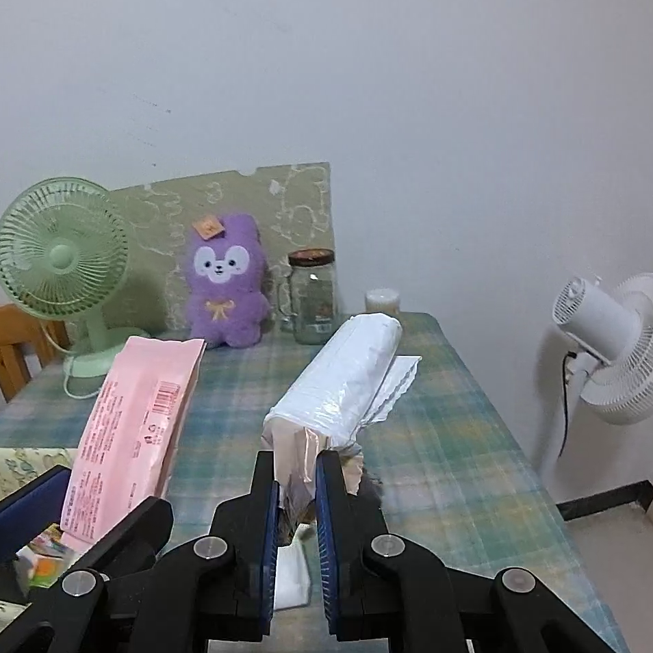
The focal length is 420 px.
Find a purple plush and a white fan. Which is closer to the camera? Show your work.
Purple plush: at (228, 305), depth ≈ 65.8 cm
White fan: at (634, 333), depth ≈ 55.0 cm
Comparison: 55.0 < 65.8
Closer to the camera: white fan
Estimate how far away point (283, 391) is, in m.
0.546
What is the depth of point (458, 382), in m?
0.520
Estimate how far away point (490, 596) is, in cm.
6.6
